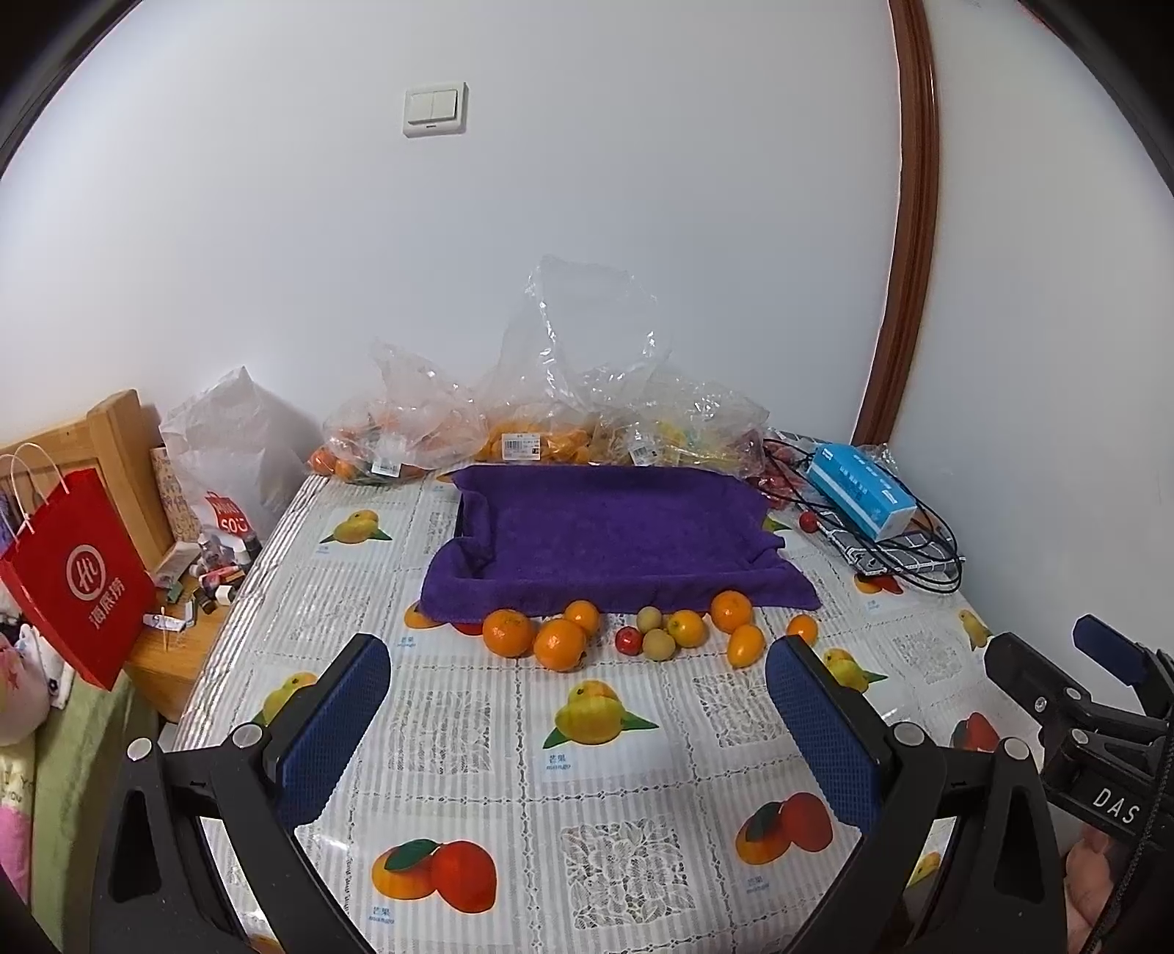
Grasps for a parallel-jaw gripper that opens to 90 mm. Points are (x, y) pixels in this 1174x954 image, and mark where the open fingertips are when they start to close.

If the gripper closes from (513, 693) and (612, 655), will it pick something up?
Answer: No

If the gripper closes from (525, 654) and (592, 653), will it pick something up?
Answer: Yes

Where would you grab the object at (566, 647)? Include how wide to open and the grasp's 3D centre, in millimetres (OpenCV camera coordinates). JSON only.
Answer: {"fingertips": [[523, 651], [595, 655]], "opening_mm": 60, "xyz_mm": [-16, 118, 358]}

